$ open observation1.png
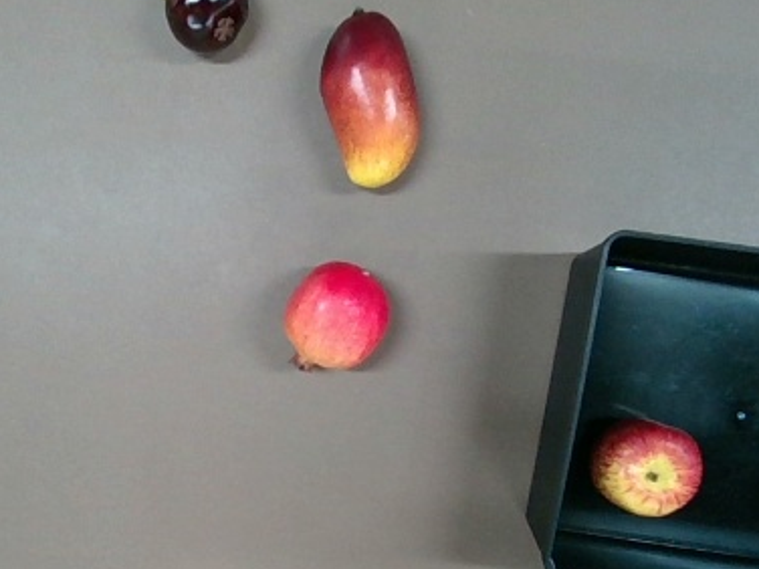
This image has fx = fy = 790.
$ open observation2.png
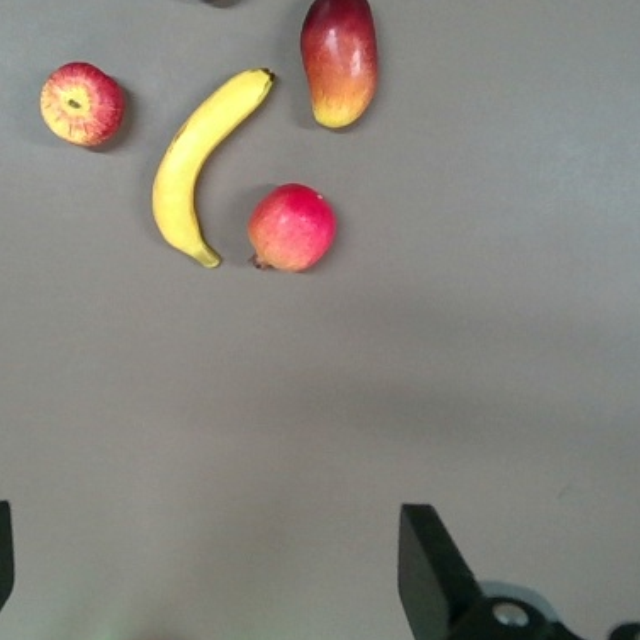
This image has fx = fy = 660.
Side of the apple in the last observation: left.
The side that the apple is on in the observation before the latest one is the right.
